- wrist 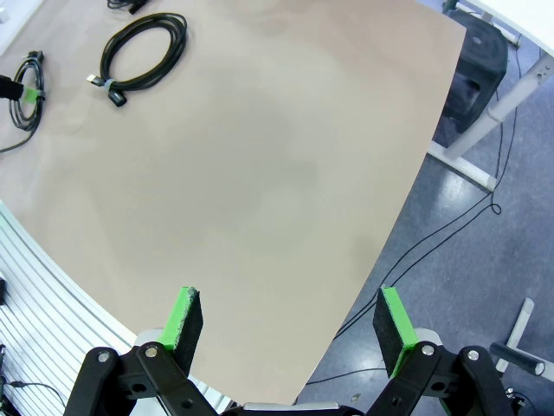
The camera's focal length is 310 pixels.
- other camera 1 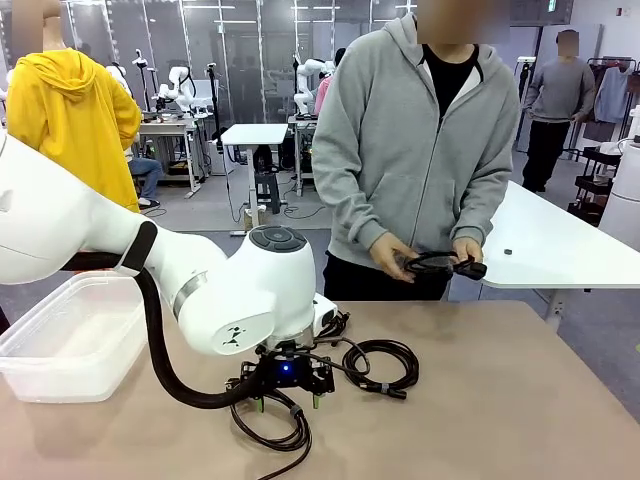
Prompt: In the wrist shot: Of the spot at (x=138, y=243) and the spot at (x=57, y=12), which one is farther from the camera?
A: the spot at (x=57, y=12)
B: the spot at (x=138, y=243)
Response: A

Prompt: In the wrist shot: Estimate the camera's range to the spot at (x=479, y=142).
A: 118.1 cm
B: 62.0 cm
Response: A

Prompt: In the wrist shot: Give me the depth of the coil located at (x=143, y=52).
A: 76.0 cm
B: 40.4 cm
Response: B

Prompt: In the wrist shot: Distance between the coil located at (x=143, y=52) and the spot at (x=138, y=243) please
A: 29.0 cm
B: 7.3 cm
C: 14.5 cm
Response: A

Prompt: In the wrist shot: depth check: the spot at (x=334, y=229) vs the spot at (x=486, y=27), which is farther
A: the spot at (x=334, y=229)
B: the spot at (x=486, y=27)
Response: B

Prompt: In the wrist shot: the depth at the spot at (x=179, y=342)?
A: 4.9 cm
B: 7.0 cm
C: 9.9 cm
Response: C

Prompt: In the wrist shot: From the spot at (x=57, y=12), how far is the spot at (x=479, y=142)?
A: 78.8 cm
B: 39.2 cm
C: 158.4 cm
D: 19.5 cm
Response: C

